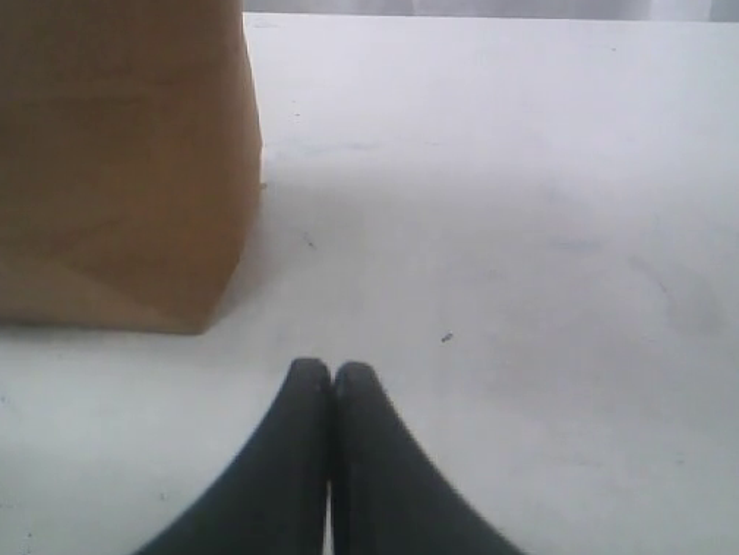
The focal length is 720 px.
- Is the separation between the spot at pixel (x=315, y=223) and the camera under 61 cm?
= Yes
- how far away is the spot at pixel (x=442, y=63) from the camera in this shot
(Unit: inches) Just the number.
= 23.9
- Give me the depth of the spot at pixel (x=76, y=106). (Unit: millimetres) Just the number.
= 271
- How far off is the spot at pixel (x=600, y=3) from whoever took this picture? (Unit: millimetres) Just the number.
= 735
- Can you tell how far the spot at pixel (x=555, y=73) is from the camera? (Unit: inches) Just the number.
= 23.0
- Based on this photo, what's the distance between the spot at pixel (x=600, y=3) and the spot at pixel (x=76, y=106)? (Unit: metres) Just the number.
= 0.619
